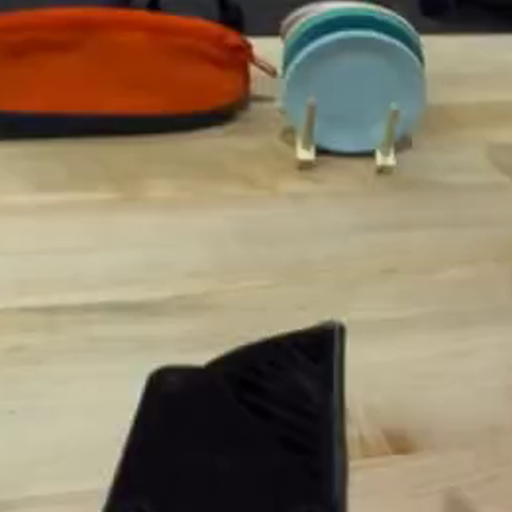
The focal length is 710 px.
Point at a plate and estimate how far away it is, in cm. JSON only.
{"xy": [356, 69], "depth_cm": 54.9}
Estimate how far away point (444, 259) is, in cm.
58.3
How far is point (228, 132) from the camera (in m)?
0.623
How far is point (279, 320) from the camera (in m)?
0.541
